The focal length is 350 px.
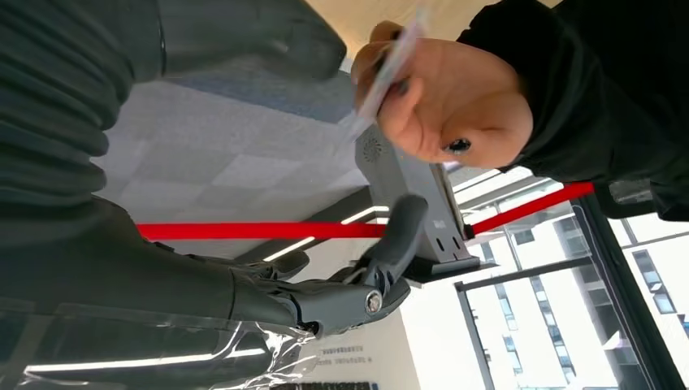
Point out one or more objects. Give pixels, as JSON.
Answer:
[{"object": "pale ID card", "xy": [383, 74]}]

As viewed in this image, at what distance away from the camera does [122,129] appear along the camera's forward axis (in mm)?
1739

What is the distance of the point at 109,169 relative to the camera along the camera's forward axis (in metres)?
2.07

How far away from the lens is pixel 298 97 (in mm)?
1727
